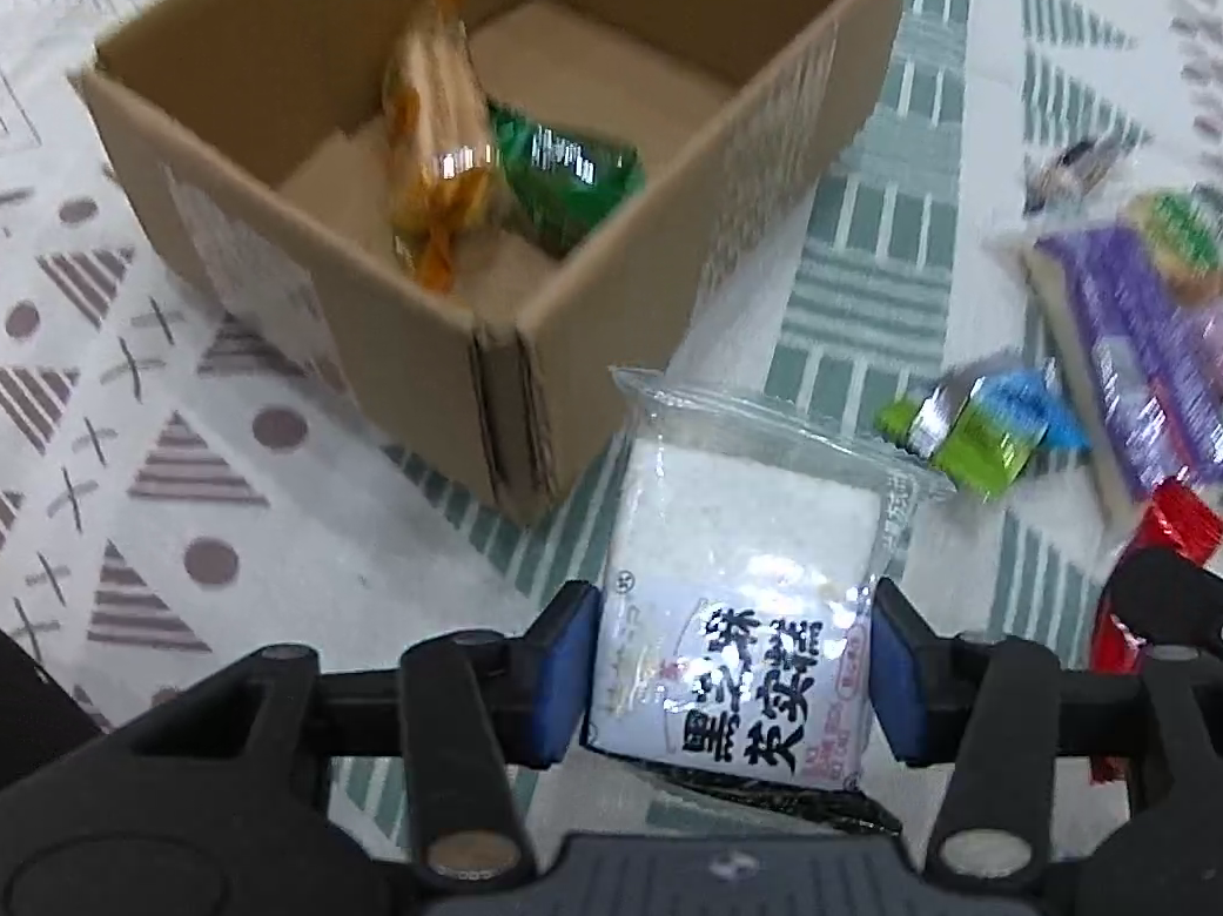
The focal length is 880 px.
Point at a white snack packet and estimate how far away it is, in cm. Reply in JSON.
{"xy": [740, 606], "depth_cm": 13.1}
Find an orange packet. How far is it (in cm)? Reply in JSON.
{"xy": [435, 136], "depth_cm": 24.0}
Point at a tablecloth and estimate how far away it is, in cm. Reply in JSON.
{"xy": [35, 336], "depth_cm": 23.1}
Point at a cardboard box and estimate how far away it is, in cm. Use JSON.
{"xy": [329, 265], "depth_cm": 15.5}
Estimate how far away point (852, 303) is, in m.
0.29
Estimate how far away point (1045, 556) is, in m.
0.26
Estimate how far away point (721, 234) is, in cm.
21.7
